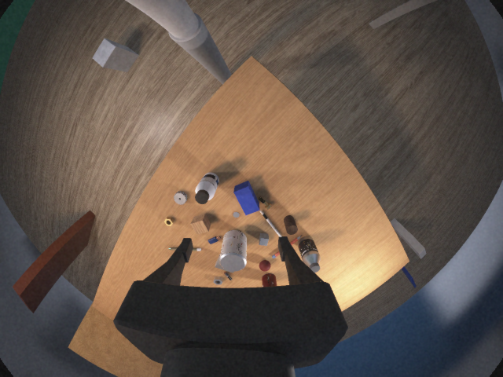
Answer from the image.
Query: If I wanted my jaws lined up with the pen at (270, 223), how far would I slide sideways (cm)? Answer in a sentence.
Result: The left/right displacement of the pen at (270, 223) relative to the tool tip is 8.2 cm to the right.
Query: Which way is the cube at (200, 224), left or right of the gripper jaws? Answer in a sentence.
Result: The side of the gripper that the cube at (200, 224) is on is the left.
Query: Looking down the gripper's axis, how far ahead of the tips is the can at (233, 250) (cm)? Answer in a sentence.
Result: Moving straight along its axis, the tool tip reaches the level of the can at (233, 250) after 26.7 cm.
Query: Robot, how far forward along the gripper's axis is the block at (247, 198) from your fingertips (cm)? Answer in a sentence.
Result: Along where the gripper points, the separation between its tips and the block at (247, 198) is 31.9 cm.
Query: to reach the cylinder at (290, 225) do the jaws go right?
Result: yep
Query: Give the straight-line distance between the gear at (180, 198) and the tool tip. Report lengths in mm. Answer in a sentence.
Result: The Euclidean distance from the gripper fingertips to the gear at (180, 198) is 422 mm.
